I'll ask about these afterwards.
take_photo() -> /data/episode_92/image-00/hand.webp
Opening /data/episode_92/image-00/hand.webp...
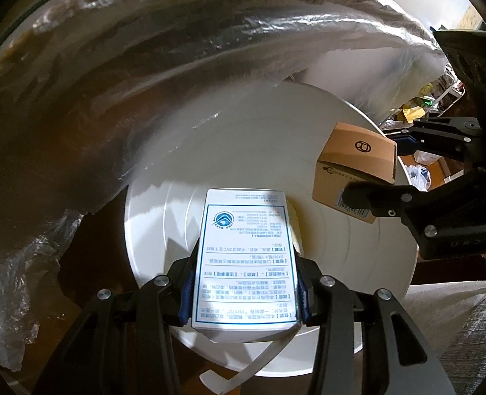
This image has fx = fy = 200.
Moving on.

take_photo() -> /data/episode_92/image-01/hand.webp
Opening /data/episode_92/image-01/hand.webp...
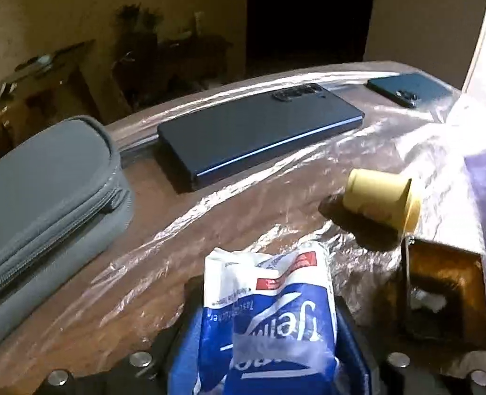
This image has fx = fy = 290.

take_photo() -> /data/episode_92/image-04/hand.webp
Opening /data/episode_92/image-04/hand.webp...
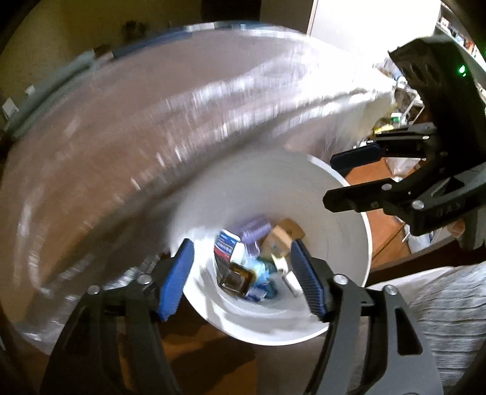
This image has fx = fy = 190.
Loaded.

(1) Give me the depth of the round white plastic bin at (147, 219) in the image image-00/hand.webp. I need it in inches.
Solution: 5.5 inches
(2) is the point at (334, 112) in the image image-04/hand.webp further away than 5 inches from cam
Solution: yes
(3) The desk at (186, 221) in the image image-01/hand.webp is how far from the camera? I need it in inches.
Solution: 6.3 inches
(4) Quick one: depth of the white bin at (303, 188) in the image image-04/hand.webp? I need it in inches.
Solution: 11.7 inches
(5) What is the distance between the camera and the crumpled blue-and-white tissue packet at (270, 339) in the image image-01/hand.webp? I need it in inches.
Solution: 3.2 inches
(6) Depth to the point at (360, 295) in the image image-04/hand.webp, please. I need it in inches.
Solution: 2.3 inches
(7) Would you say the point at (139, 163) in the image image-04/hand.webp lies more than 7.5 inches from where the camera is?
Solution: no
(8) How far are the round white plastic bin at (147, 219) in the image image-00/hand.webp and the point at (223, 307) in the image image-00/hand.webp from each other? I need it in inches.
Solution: 4.0 inches
